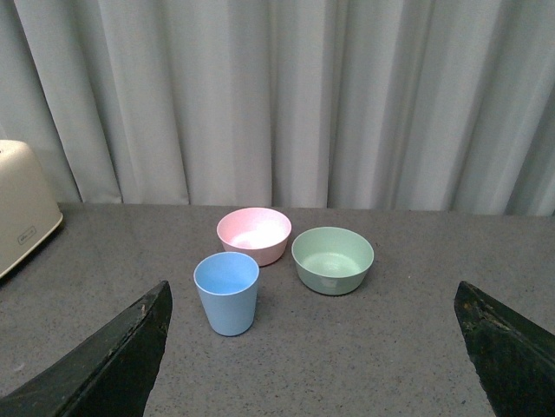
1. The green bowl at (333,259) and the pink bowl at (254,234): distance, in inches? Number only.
5.7
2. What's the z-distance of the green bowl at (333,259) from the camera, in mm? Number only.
551
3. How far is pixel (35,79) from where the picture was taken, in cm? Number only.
58.8
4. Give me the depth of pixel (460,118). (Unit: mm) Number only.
608
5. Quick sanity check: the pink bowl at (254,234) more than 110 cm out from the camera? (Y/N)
N.
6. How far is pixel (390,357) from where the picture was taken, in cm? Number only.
40.3
